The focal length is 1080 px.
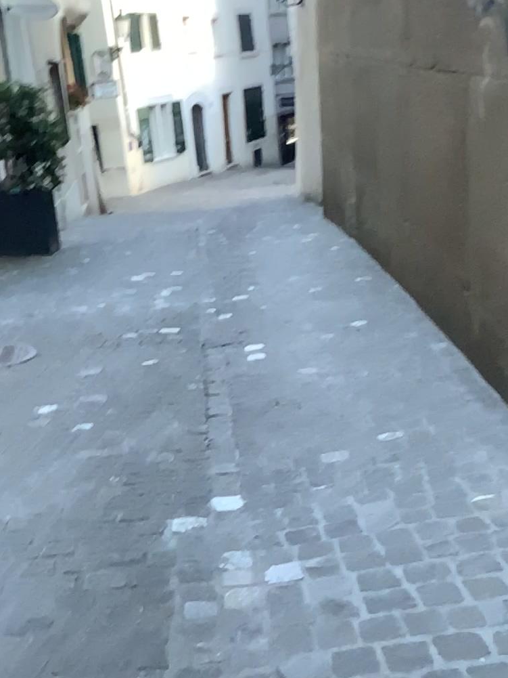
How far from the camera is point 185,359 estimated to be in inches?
195

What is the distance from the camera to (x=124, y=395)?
451 cm

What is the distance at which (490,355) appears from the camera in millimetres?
4357

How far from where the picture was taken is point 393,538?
2903 mm

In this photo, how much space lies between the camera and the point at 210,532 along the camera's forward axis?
3071 mm

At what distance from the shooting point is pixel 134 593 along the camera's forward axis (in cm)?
272

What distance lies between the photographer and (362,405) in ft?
13.4

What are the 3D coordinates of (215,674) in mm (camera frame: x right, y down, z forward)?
(-84, 731, 2320)

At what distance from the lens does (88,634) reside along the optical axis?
8.28 feet

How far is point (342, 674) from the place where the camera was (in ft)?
7.44
